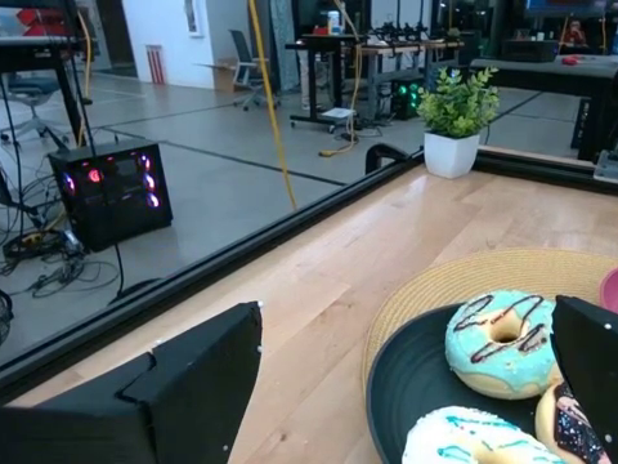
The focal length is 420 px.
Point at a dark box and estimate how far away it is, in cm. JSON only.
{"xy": [112, 187], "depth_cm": 230.8}
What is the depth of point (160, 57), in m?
5.844
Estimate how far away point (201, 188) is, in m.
3.087
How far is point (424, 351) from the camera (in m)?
0.296
